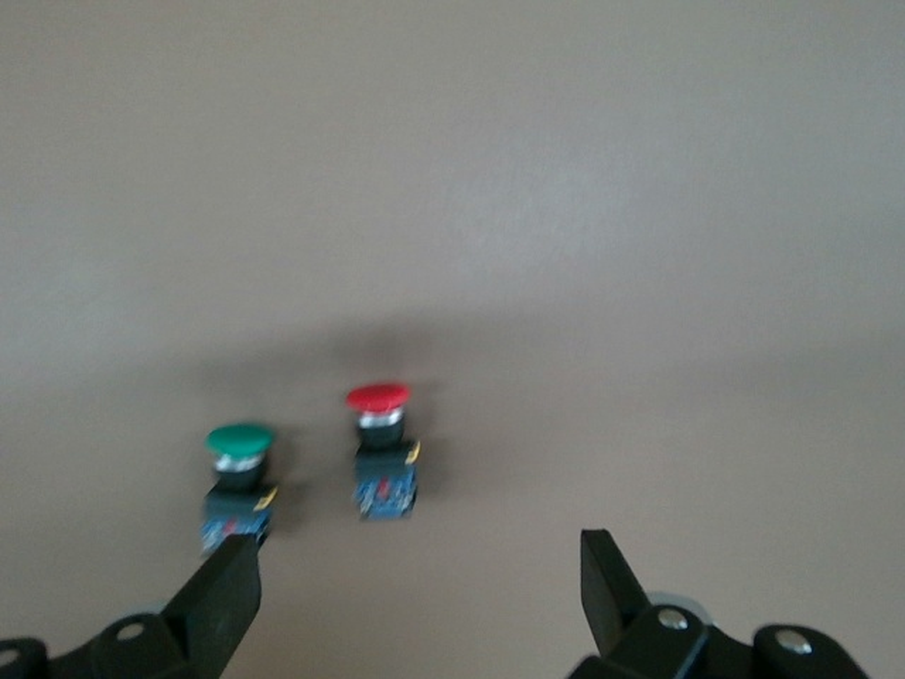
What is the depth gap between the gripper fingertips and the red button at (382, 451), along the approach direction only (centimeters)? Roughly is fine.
17 cm from the fingertips.

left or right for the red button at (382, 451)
Left, judging by the image.

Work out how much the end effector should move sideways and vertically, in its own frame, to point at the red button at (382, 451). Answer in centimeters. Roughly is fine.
Shift 3 cm left and 3 cm down.

